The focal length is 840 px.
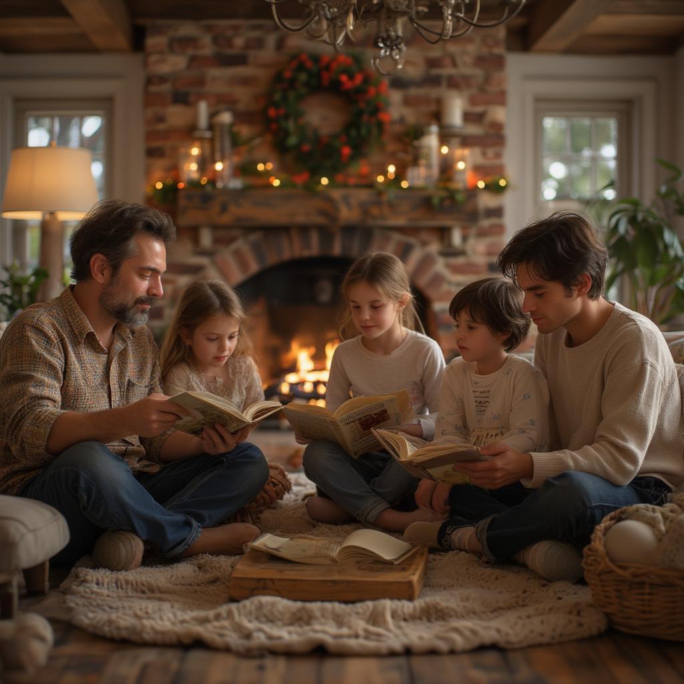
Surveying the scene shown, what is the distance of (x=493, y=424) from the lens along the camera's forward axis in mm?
2119

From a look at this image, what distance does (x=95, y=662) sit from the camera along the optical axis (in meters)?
1.47

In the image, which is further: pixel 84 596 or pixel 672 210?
pixel 672 210

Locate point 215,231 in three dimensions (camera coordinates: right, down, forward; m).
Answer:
(-0.66, -0.58, 4.40)

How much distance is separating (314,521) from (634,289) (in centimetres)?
252

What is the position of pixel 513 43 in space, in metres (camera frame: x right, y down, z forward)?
(0.94, -1.64, 4.59)

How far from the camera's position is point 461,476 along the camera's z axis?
74.9 inches

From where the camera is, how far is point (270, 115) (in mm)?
4320

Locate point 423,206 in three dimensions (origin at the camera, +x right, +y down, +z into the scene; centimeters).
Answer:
(42, -69, 430)

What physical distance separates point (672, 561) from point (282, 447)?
2589 mm

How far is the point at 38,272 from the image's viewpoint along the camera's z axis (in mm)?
3762

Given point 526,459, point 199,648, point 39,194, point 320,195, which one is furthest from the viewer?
point 320,195

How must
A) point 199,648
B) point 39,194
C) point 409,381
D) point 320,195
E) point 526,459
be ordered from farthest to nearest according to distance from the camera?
1. point 320,195
2. point 39,194
3. point 409,381
4. point 526,459
5. point 199,648

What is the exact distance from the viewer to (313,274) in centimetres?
469

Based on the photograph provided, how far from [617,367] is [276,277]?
10.0ft

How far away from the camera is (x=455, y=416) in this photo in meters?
2.20

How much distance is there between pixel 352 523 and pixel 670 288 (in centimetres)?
264

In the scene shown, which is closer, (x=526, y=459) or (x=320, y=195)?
(x=526, y=459)

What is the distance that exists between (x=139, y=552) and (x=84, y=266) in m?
0.71

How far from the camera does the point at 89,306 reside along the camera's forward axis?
209 centimetres

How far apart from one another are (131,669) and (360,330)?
133cm

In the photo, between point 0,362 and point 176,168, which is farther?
point 176,168

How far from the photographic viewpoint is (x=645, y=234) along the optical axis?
160 inches
